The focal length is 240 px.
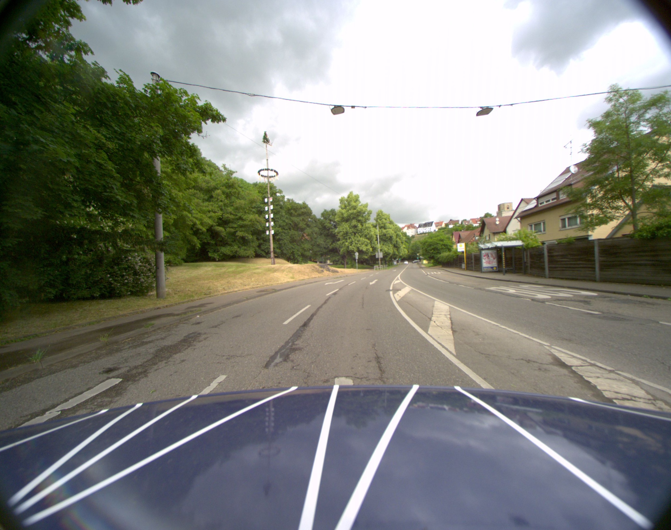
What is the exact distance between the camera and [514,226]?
137 ft

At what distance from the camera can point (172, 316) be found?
8.05 metres

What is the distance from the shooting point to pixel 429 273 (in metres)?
30.7

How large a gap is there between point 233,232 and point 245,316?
32.2 meters

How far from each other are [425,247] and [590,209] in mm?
38712

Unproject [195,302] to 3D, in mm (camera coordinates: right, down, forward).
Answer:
(-6352, 1582, 10571)

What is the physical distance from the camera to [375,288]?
15516 millimetres

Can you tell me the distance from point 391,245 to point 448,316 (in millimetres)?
53327

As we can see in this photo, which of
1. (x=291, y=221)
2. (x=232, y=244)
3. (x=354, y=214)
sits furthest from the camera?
(x=291, y=221)

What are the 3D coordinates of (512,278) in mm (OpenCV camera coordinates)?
(12516, 745, 16823)

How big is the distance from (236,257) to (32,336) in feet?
125

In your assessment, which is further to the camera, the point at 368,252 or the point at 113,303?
the point at 368,252

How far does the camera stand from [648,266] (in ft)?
30.7

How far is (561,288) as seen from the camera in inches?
438

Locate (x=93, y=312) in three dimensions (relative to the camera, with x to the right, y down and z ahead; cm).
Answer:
(-832, 154, 806)

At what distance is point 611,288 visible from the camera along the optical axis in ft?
32.5

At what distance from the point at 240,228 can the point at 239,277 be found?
799 inches

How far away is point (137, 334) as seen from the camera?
19.3 ft

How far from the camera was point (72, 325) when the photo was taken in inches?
264

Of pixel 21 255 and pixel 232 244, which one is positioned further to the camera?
pixel 232 244

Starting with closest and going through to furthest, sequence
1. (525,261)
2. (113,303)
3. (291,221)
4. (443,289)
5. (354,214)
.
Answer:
(113,303) < (443,289) < (525,261) < (354,214) < (291,221)

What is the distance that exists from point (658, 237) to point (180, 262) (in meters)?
33.6

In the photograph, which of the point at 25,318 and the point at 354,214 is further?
the point at 354,214
